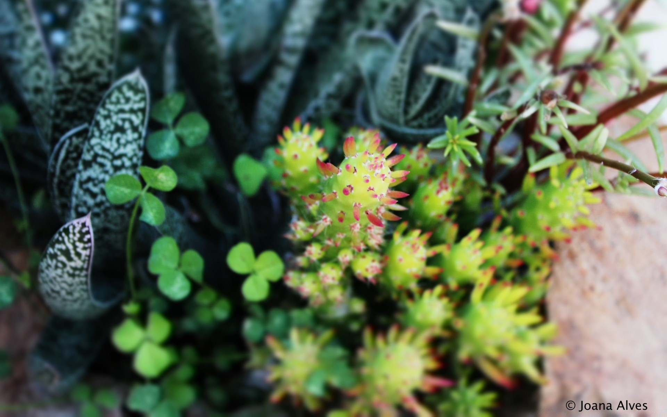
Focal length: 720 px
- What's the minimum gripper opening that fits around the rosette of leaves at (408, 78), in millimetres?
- 57 millimetres
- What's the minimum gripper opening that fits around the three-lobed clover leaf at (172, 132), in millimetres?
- 26 millimetres
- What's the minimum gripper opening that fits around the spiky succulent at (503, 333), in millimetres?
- 32 millimetres
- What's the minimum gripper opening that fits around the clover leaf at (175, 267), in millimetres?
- 22 millimetres
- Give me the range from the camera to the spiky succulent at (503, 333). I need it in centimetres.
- 25.8 centimetres
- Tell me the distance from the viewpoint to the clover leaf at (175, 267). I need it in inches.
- 10.2 inches
